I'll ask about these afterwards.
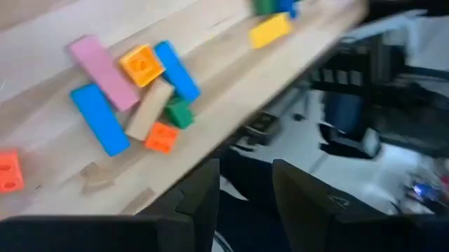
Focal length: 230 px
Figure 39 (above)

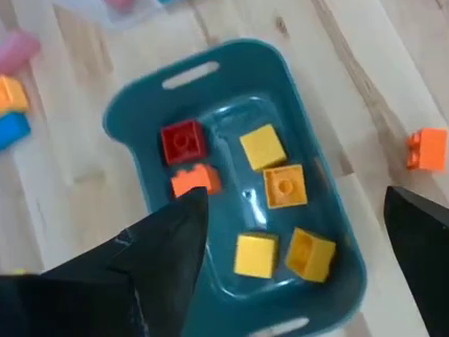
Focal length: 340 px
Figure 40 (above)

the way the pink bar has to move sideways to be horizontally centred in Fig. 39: right.
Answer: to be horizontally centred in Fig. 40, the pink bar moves right.
